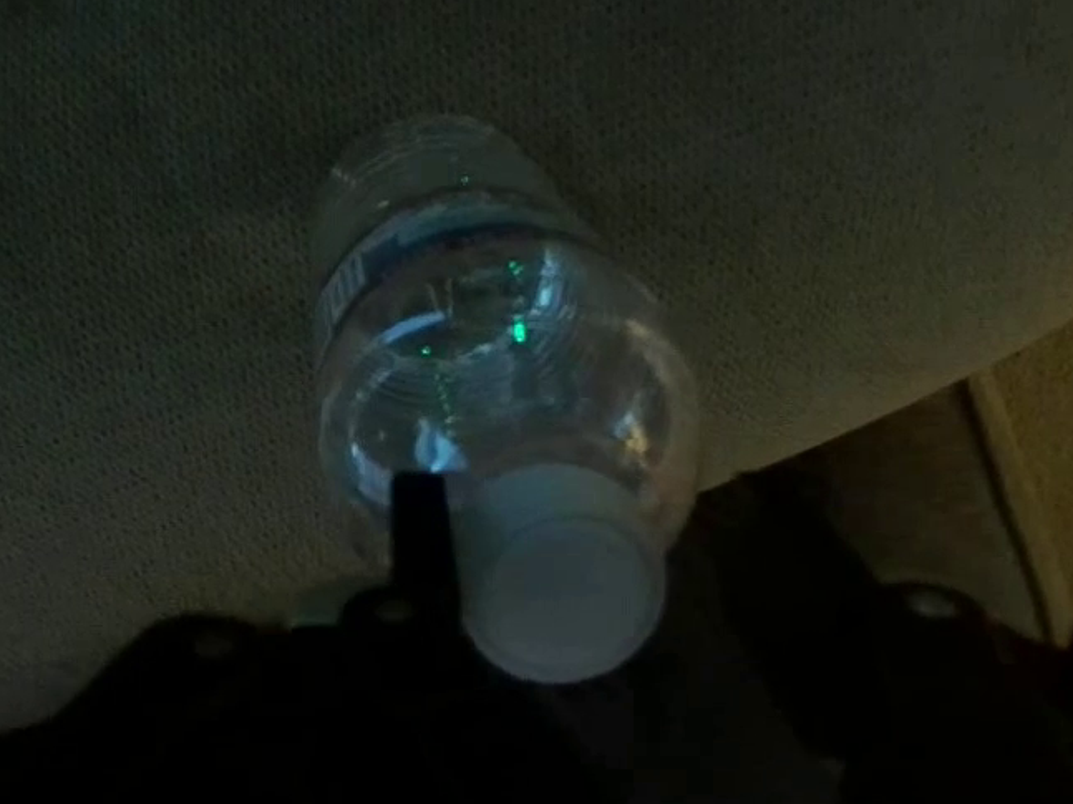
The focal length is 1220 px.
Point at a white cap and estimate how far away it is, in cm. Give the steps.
Pixel: (556, 547)
Edge pixels: (549, 464), (573, 682)
Size in pixels = √((573 − 549)² + (682 − 464)²) = 219 px
Physical size ≈ 2.9 cm
Depth = focal length × physical size ÷ size in pixels = 1220 × 2.9 ÷ 219 = 16.2 cm
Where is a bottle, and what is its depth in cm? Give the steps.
Pixel: (504, 378)
Edge pixels: (320, 399), (697, 399)
Size in pixels = 697 − 320 = 377 px
Physical size ≈ 6.0 cm
Depth = focal length × physical size ÷ size in pixels = 1220 × 6.0 ÷ 377 = 19.4 cm
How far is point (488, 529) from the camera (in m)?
0.16
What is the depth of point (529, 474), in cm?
16.3
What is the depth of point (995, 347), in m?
0.41
